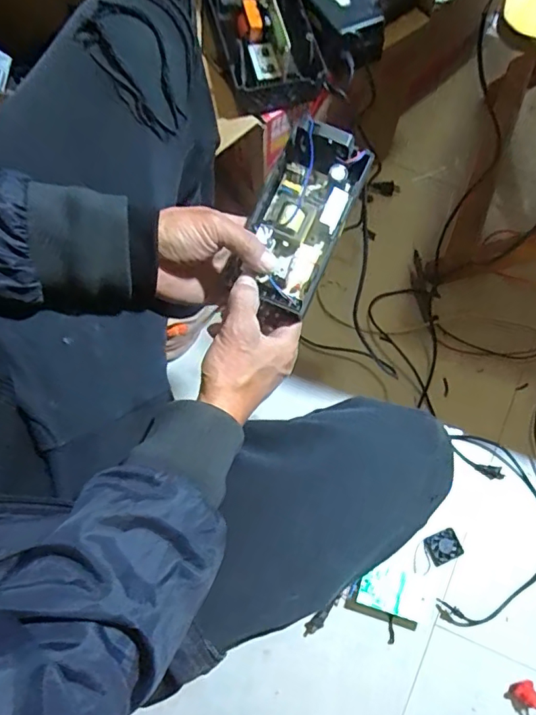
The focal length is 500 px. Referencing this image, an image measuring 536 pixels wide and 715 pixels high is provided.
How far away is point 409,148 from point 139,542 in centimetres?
100.4

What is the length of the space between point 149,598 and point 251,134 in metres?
0.673

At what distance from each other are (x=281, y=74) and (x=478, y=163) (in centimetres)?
52.3

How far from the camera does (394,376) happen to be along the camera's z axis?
0.909 metres

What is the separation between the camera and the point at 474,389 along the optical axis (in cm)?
90.8

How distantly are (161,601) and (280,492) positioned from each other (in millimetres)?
148

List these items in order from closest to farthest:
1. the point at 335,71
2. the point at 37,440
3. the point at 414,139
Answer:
1. the point at 37,440
2. the point at 335,71
3. the point at 414,139

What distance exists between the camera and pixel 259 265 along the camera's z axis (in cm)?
45.4

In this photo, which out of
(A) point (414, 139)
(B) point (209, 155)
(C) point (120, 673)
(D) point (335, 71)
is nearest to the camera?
(C) point (120, 673)

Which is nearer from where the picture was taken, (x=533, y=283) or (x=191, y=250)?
(x=191, y=250)

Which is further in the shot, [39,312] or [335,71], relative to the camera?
[335,71]

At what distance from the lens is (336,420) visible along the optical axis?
48.7 cm

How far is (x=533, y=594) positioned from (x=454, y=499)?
0.196 meters

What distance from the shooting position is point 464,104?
111.1cm

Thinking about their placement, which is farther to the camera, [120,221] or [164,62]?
[164,62]

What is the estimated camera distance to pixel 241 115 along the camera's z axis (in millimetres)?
737

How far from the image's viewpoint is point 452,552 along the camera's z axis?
79.6 cm

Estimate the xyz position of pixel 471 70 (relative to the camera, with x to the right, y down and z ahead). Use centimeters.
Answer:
(42.1, -58.5, 108.4)

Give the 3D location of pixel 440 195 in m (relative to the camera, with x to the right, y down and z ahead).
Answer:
(0.348, -0.320, 1.030)

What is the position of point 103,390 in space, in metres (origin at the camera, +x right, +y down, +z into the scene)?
(-0.144, 0.032, 0.456)

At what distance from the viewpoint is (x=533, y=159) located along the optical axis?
1190mm

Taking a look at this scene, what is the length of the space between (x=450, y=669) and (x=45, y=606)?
71.1cm

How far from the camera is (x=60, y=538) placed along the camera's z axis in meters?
0.341
